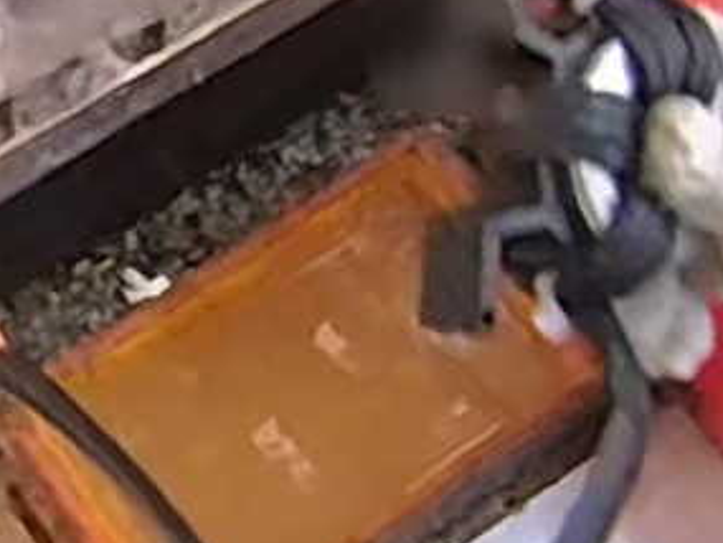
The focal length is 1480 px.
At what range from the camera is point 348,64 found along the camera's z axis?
1.969 ft

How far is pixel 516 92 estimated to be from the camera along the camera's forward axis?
1.191 ft

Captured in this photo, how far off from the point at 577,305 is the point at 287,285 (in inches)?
9.19

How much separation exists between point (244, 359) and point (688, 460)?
0.608 ft

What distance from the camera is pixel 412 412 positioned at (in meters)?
0.60

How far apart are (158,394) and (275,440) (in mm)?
47

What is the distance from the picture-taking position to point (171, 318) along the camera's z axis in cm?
58.5

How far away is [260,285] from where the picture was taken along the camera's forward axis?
1.940ft

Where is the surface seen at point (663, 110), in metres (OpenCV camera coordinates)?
(0.074, -0.040, 0.361)

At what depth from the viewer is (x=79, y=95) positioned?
0.60 metres

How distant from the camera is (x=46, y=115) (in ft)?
1.96

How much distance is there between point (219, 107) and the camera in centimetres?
60.3

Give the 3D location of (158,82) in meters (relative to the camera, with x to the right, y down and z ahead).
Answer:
(-0.076, -0.073, 0.597)

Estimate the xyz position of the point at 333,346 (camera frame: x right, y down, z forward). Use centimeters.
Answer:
(-1.0, 3.0, 59.6)

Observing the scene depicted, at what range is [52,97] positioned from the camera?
60.2 centimetres
